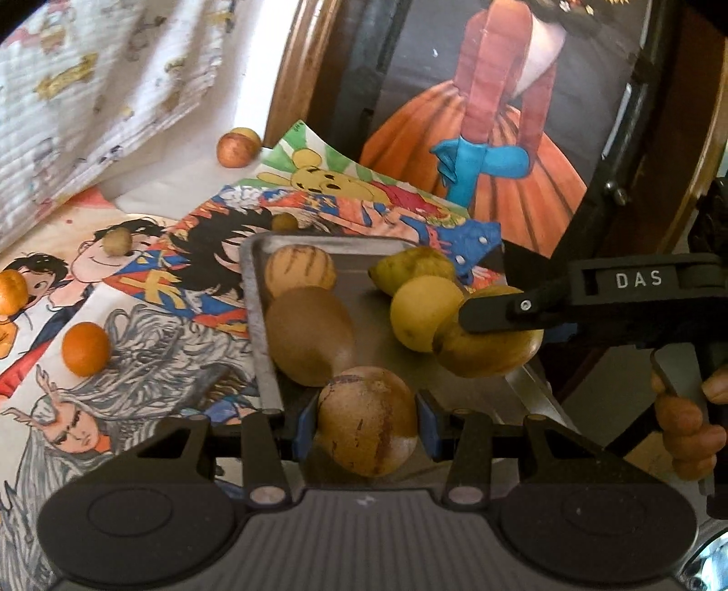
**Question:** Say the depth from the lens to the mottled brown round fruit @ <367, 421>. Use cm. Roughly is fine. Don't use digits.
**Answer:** Twelve centimetres.

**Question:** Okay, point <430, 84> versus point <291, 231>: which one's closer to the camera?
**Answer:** Point <291, 231>.

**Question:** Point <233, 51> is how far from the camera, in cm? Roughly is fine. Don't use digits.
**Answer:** Forty-one centimetres.

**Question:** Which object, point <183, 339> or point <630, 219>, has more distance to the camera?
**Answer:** Point <630, 219>.

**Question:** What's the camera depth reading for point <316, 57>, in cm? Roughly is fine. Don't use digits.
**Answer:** Forty-seven centimetres.

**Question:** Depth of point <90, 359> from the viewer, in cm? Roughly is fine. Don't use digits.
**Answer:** Fourteen centimetres.

